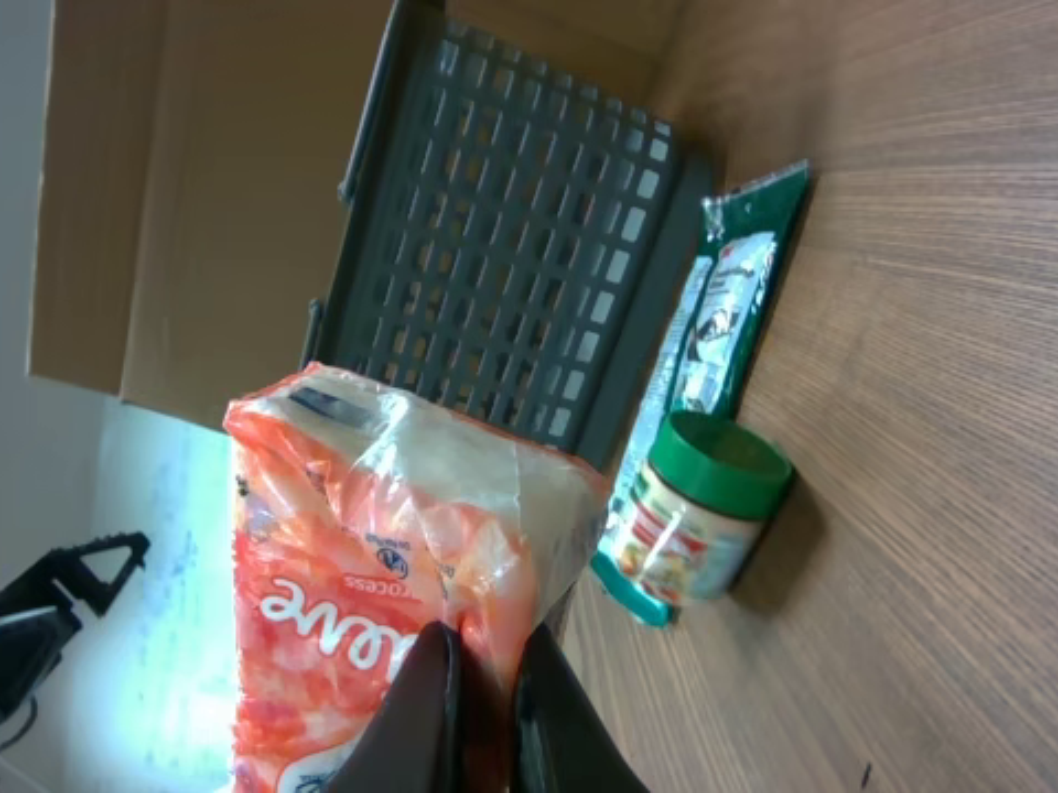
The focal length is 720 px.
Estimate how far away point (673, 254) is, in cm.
59.7
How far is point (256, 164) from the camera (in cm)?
91.0
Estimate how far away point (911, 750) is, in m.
0.239
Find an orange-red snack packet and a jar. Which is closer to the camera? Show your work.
Orange-red snack packet: at (419, 518), depth ≈ 8.2 cm
Jar: at (713, 476), depth ≈ 32.8 cm
Compare the depths: 8.2 < 32.8
Closer to the camera: orange-red snack packet
